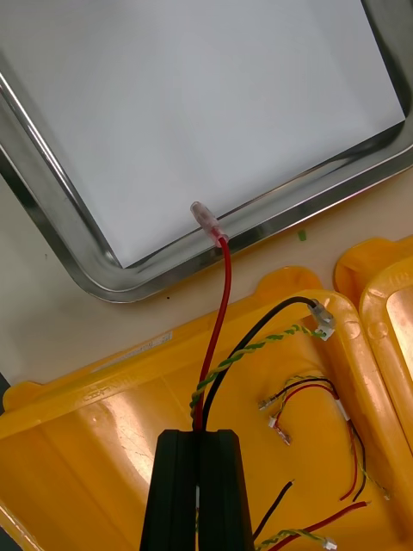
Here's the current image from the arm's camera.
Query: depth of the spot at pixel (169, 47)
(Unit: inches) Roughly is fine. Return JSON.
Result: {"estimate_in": 8}
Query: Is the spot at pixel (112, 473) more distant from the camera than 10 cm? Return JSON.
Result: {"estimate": true}
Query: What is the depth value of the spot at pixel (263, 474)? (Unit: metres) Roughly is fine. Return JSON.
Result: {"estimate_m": 0.32}
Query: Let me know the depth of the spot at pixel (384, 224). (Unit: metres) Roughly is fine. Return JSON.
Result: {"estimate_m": 0.24}
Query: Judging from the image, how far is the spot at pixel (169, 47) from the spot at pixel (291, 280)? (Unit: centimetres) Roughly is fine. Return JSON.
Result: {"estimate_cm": 17}
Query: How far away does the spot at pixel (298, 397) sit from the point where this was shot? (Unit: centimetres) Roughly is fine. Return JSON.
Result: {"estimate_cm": 29}
